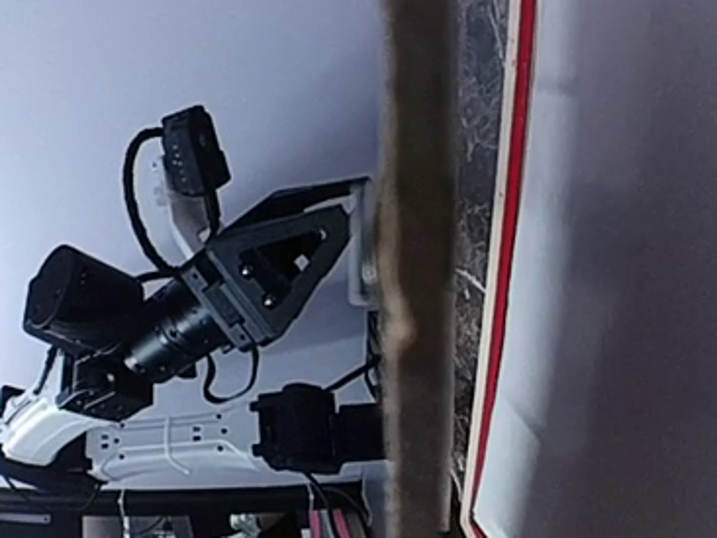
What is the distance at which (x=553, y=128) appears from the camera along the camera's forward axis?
0.348 meters

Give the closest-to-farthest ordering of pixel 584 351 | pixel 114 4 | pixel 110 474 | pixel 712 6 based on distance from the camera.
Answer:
1. pixel 712 6
2. pixel 584 351
3. pixel 110 474
4. pixel 114 4

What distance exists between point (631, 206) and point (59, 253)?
0.345 metres

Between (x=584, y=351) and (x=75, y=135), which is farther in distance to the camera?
(x=75, y=135)

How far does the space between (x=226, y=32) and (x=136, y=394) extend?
1.482ft

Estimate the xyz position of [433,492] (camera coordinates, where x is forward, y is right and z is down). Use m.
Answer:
(0.072, 0.008, 0.025)

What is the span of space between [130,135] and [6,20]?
213 mm

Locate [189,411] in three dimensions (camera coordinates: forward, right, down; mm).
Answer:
(664, -174, 146)

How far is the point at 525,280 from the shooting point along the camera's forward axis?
0.392 meters

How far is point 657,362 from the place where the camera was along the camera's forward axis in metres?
0.257

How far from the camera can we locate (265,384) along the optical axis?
2.961 feet

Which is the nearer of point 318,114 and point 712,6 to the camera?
point 712,6

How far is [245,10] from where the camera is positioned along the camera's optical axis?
73.3 cm

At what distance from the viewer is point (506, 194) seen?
0.390 m

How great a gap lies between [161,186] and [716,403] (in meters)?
0.328

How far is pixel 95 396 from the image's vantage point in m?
0.465

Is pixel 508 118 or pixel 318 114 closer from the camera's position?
pixel 508 118

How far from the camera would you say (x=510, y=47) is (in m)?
0.375

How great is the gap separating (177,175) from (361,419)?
14.45 inches

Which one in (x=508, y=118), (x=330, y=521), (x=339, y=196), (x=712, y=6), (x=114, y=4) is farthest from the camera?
(x=330, y=521)

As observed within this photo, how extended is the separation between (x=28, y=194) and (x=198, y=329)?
0.473m

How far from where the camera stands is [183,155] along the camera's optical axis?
39.5 centimetres

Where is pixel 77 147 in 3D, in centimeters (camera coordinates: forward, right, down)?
(75.6, -34.2, -14.2)
